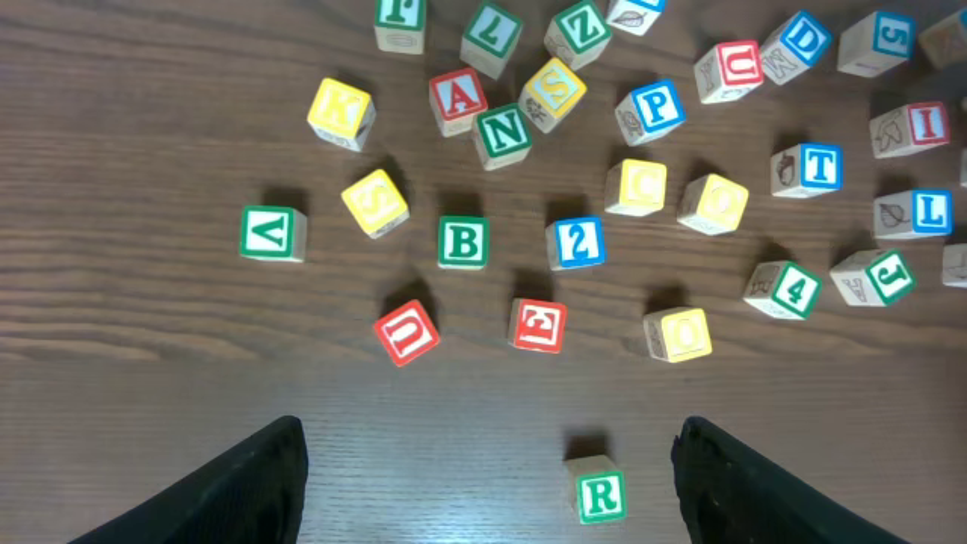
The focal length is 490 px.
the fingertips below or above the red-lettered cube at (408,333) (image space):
below
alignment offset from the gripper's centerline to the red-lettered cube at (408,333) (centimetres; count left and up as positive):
(5, -9)
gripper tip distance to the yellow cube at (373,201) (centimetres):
23
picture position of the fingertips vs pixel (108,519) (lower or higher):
higher
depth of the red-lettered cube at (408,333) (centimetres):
29
